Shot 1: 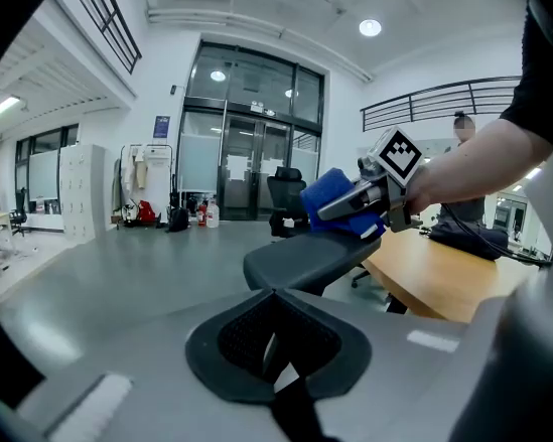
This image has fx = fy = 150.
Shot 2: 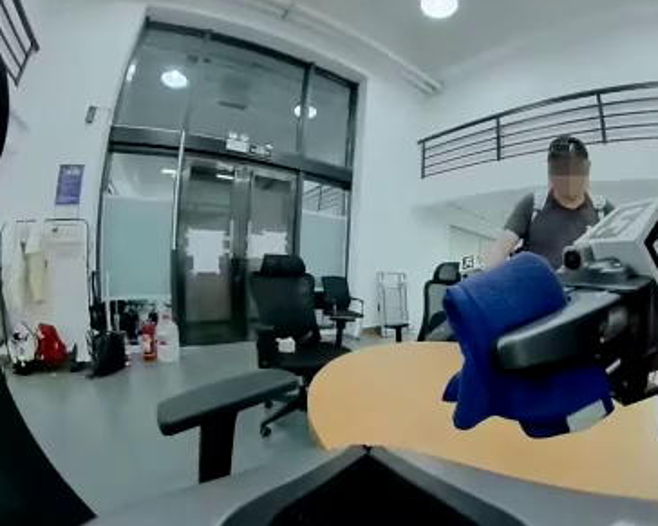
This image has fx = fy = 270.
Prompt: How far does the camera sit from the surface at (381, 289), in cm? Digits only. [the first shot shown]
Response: 134

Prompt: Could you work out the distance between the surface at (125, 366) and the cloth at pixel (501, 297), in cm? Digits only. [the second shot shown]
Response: 335

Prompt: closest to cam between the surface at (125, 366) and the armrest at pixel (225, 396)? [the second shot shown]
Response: armrest at pixel (225, 396)

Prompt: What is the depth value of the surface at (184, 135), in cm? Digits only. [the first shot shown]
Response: 259

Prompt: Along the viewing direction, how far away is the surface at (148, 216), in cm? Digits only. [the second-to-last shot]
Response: 224

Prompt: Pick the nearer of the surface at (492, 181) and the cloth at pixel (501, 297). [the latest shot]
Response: cloth at pixel (501, 297)

